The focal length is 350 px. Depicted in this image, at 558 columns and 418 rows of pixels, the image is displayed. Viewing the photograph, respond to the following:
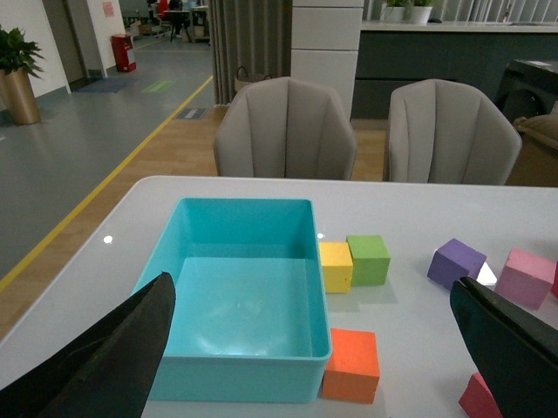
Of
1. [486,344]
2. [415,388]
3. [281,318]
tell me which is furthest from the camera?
[281,318]

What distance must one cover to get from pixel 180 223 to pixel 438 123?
829 mm

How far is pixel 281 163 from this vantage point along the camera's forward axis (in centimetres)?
107.3

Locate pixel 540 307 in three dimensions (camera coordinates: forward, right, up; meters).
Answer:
(0.537, 0.408, -0.147)

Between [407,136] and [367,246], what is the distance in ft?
1.93

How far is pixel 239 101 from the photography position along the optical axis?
1.01 metres

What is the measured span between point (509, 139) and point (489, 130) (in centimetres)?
6.2

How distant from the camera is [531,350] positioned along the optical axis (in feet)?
0.24

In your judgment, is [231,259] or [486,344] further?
[231,259]

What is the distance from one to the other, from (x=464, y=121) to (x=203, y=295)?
0.92 meters

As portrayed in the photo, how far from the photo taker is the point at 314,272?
0.50 m

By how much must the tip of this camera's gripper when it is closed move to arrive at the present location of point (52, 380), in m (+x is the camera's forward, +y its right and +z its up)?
(-0.040, -0.049, -0.008)

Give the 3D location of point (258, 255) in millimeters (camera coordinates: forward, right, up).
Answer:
(640, -37, -77)

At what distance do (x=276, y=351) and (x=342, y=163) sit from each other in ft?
2.21

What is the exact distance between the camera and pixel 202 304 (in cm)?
54.0

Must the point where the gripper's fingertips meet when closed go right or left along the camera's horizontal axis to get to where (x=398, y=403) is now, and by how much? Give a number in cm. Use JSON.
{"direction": "right", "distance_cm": 13.6}

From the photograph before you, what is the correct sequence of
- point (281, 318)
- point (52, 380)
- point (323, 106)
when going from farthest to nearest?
1. point (323, 106)
2. point (281, 318)
3. point (52, 380)

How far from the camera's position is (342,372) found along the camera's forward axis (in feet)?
1.25

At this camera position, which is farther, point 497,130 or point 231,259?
point 497,130

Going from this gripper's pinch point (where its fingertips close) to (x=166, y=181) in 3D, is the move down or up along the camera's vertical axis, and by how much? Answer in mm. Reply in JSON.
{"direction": "up", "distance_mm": 107}

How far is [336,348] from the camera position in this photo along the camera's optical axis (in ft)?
1.33

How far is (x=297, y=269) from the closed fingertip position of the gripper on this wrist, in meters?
0.51

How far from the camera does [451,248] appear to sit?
1.867ft

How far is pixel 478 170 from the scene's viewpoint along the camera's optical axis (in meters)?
1.06

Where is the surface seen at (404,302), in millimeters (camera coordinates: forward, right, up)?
(550, 200, -141)

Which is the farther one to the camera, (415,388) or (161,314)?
(415,388)

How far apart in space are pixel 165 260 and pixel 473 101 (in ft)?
3.22
